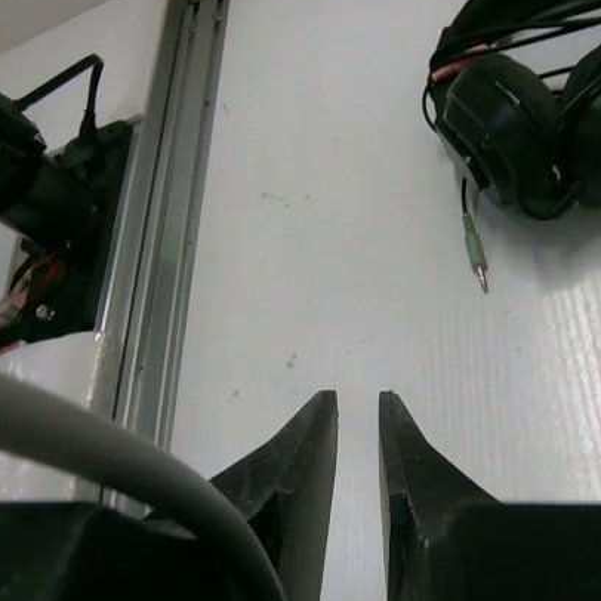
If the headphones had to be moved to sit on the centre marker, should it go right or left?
Left
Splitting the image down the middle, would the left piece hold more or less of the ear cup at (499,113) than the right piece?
Less
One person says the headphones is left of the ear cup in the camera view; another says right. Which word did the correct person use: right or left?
Right
